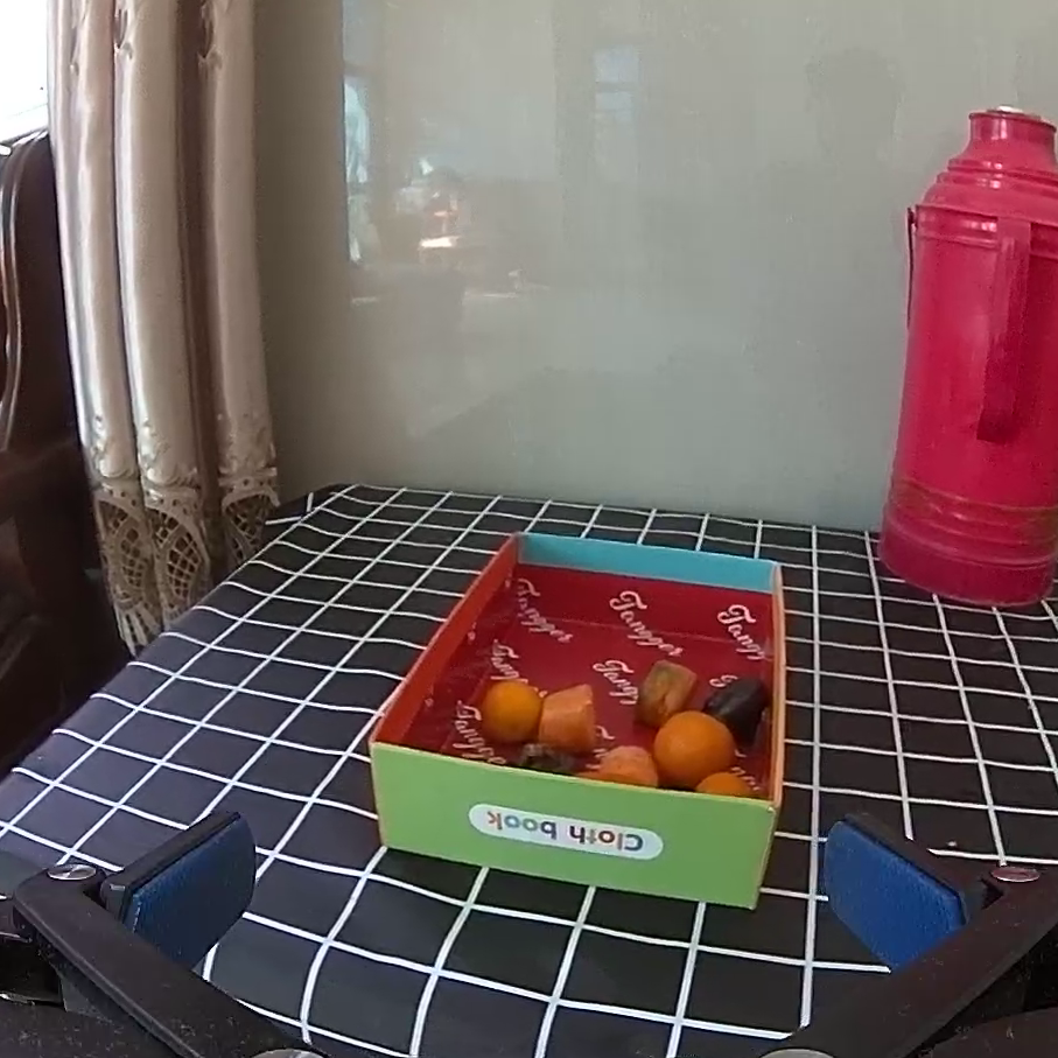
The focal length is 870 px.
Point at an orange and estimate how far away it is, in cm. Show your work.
Location: (695, 743)
Edges: (657, 763), (728, 728)
Size in pixels = sqrt((728 - 657)^2 + (763 - 728)^2) = 79 px
True size: about 3.6 cm
Depth = focal length * true size / size in pixels = 870 * 3.6 / 79 = 39.6 cm
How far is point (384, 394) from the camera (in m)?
0.79
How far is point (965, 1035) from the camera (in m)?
0.06
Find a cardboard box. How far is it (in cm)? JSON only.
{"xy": [559, 611], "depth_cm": 55.0}
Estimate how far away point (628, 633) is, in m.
0.54
